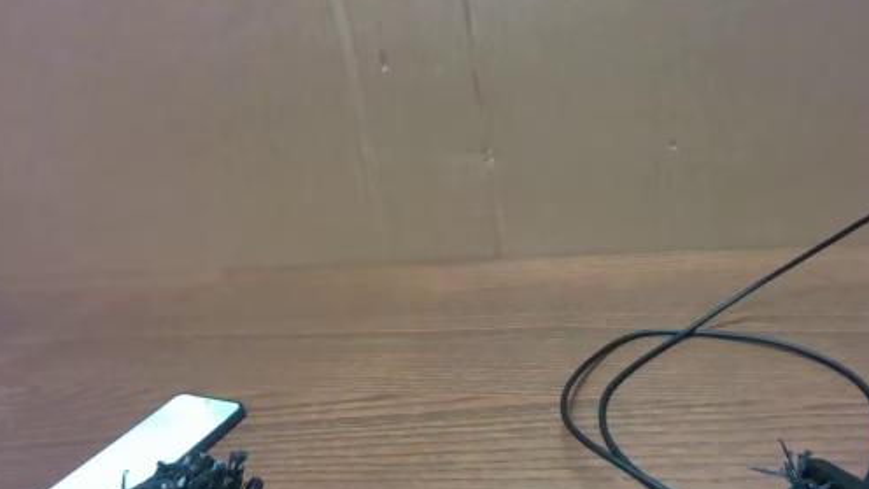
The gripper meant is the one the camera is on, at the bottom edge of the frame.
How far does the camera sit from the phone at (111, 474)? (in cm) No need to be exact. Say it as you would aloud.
thirty-eight centimetres

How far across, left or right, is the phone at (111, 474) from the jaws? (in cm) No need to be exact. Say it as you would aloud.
left: twenty-eight centimetres

